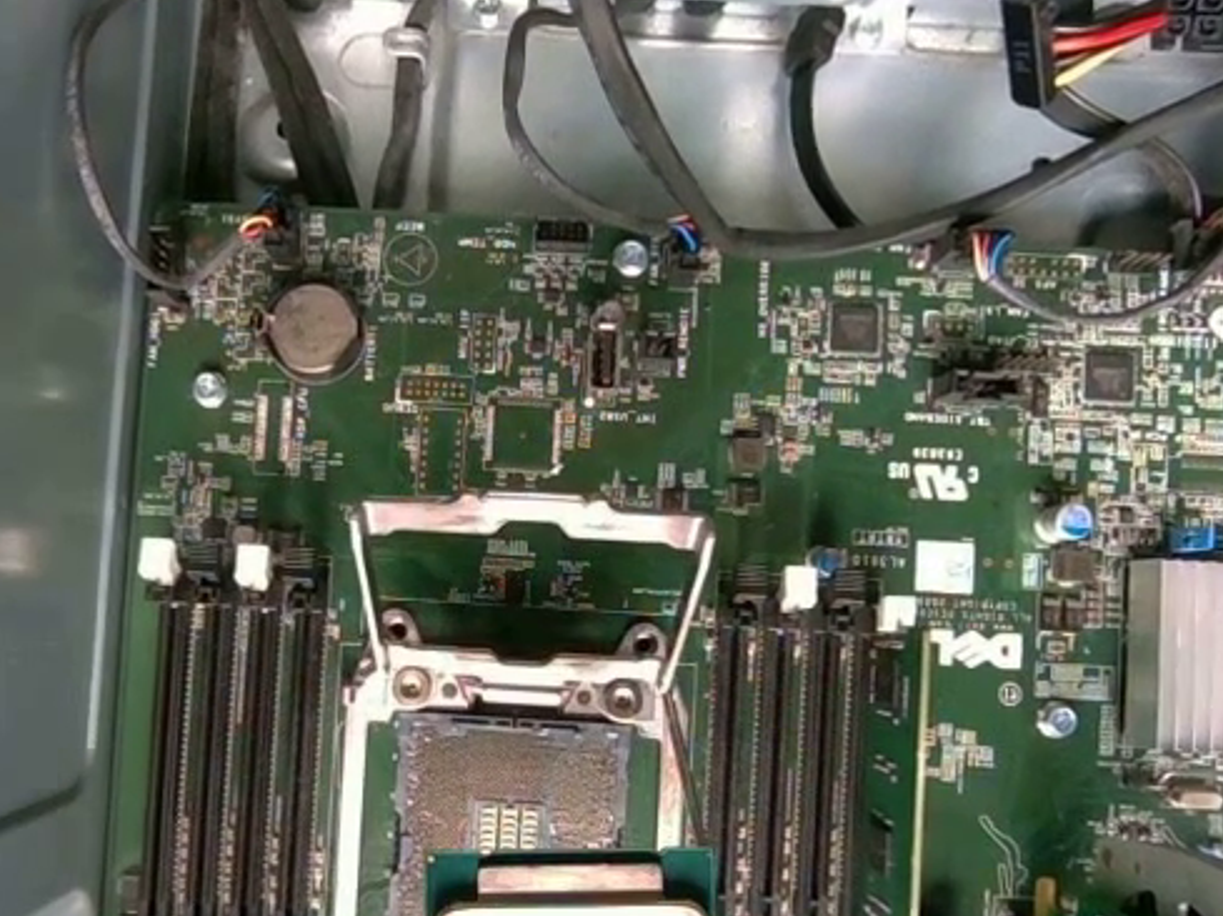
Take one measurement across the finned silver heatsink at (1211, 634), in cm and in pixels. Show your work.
Real span ≈ 4.1 cm
Opposite edges: (1208, 754), (1214, 562)
Span in pixels = √((1214 - 1208)² + (754 - 562)²) = 192 px
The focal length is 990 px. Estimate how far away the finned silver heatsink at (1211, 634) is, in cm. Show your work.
Depth = focal length · real span / span in pixels = 990 · 4.1 / 192 = 21.1 cm
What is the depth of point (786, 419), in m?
0.224
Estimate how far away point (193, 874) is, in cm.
21.9
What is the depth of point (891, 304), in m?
0.224
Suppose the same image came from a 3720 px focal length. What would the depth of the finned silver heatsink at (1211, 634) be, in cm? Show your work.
Depth = focal length · real span / span in pixels = 3720 · 4.1 / 192 = 79.4 cm
